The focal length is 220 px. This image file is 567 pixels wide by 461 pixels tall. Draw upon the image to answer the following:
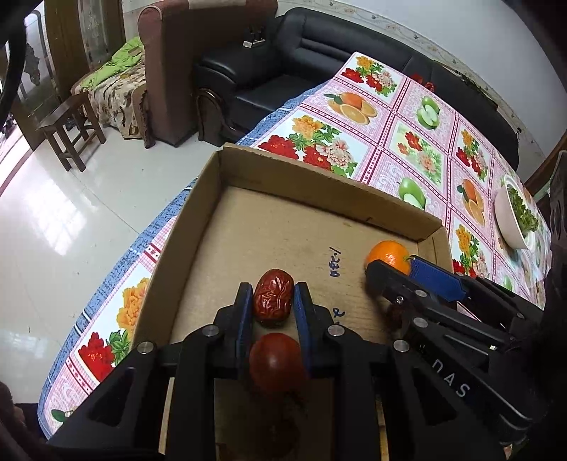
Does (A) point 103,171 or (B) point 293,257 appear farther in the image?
(A) point 103,171

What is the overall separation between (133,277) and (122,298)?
18mm

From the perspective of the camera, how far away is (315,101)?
0.826ft

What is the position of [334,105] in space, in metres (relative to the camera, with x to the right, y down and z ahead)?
(0.085, -0.174, 0.254)

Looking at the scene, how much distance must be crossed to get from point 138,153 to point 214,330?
1.501 m

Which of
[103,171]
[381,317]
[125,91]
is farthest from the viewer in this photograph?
[103,171]

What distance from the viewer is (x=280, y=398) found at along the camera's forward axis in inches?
4.18

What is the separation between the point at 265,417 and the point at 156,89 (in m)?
1.285

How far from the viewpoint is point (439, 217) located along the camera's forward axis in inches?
8.04

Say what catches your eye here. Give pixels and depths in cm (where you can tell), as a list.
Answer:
- tangerine [388,255]: 13.4 cm
- smooth red fruit [275,361]: 9.4 cm
- wooden stool [63,111]
- wrinkled red date [273,300]: 11.2 cm
- black sofa [319,50]: 92.7 cm
- shallow cardboard box [269,170]: 15.1 cm

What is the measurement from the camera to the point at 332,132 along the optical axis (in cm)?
23.1

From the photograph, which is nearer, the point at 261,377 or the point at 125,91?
the point at 261,377

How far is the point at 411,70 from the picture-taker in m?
0.764

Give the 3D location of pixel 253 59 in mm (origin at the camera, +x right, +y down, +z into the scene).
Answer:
(-102, -907, 881)

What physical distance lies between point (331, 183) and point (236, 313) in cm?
10.8

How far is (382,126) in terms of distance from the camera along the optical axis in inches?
10.08

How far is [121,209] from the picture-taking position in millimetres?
985

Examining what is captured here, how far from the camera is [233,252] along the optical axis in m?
0.147
